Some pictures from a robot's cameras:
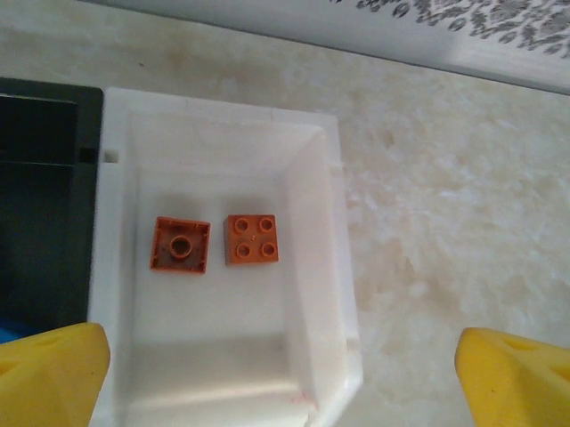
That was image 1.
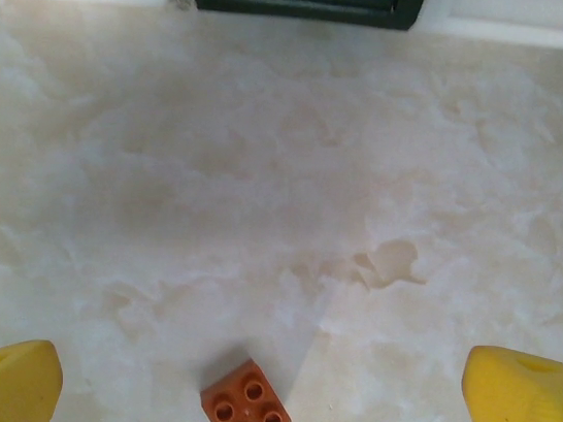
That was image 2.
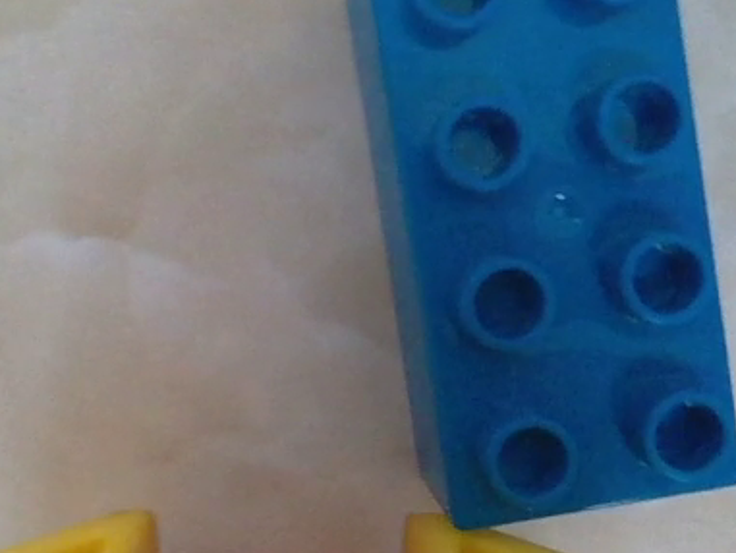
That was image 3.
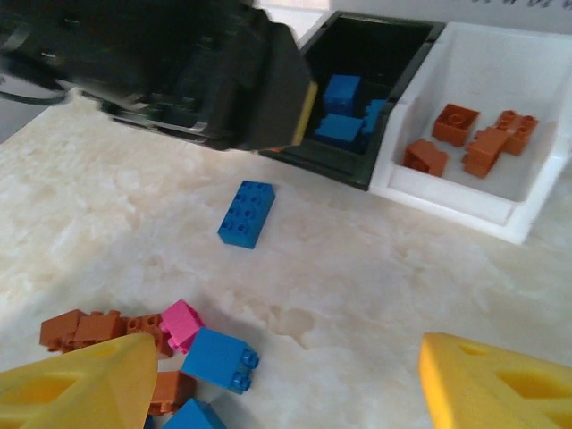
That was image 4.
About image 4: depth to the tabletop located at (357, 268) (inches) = 11.6
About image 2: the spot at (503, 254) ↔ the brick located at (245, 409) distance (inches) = 7.0
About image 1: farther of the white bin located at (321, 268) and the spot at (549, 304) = spot at (549, 304)
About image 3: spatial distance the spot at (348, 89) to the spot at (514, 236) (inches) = 1.2
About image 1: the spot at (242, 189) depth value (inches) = 9.9
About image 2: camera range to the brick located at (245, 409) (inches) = 7.3
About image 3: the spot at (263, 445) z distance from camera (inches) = 3.8
